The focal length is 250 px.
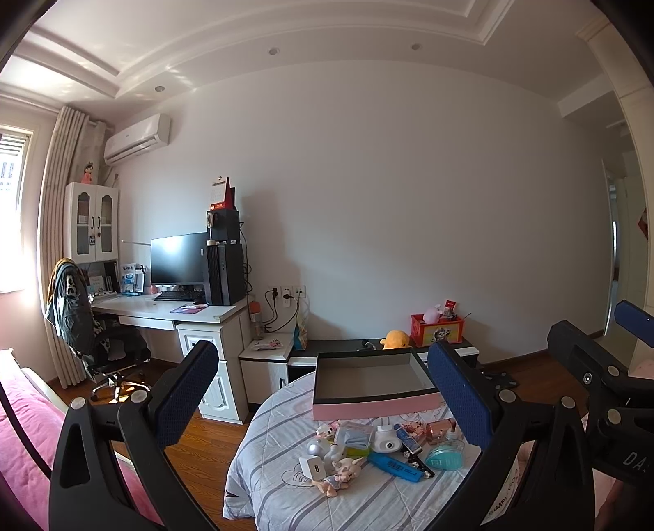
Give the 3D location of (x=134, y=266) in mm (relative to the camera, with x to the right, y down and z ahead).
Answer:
(-1714, -1, 1773)

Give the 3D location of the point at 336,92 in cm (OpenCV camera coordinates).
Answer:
(8.0, -132.0, 160.4)

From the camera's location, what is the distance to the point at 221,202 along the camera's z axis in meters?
1.426

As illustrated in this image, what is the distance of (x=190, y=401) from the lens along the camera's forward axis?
0.079m

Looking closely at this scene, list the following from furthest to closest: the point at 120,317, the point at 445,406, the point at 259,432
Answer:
the point at 120,317, the point at 445,406, the point at 259,432

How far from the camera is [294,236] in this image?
1686 millimetres

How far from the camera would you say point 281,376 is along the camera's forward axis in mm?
1354

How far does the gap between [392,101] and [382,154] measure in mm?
481

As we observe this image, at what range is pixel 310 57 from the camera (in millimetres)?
1509

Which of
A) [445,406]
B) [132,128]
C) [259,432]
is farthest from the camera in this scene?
[132,128]

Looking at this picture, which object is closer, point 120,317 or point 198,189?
point 120,317

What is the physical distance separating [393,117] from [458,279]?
1.275 meters

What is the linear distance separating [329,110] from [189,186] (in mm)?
1222

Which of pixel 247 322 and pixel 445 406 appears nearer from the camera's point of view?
pixel 445 406

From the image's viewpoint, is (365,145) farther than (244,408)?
Yes

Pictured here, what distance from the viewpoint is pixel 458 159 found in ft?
5.198

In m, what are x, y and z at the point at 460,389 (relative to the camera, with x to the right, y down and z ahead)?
(0.052, 0.047, 0.079)

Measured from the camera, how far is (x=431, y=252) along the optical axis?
5.380 feet

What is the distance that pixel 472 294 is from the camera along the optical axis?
64.39 inches

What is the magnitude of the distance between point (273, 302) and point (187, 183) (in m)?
1.174

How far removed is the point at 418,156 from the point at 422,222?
1.578 feet

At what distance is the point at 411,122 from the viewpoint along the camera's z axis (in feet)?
5.209

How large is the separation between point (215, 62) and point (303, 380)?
218.3 cm
